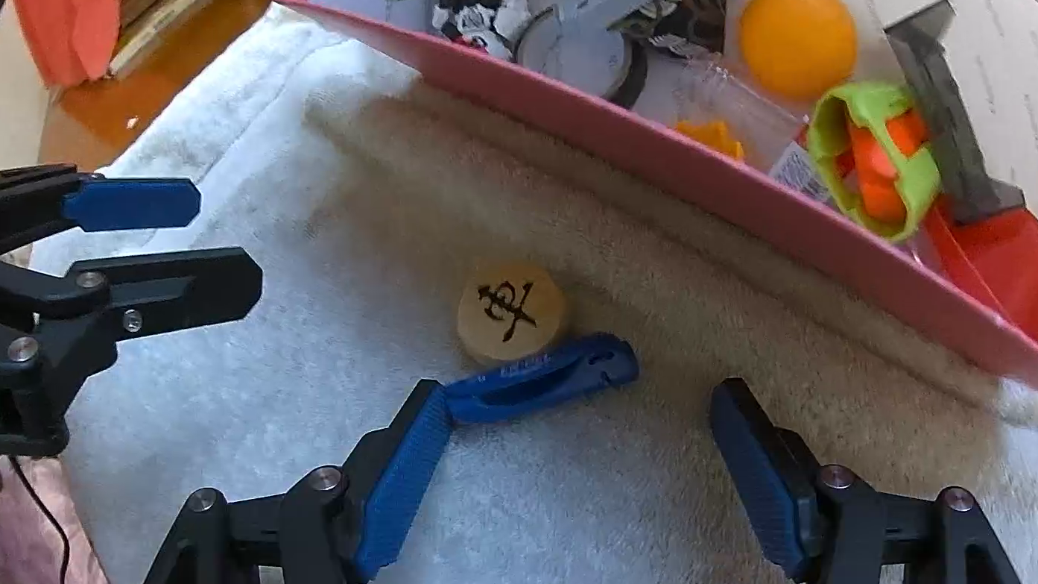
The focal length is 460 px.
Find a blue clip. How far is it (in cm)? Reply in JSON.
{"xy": [597, 362], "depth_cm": 11.3}
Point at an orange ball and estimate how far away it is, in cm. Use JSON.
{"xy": [796, 29], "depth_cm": 10.9}
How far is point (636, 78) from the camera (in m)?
0.142
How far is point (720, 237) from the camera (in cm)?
12.9
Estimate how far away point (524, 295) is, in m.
0.123
